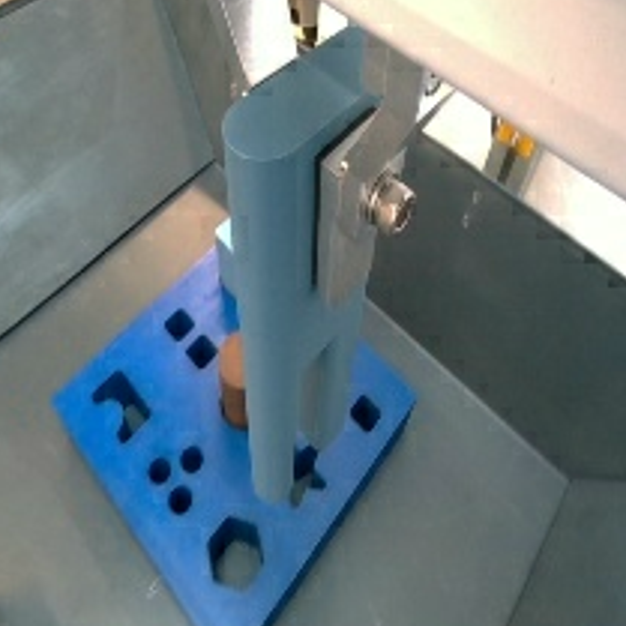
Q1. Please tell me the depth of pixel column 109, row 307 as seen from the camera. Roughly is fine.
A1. approx. 50 centimetres

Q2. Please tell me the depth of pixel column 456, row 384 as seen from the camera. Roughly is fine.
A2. approx. 49 centimetres

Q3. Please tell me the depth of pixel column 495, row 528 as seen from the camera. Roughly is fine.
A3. approx. 42 centimetres

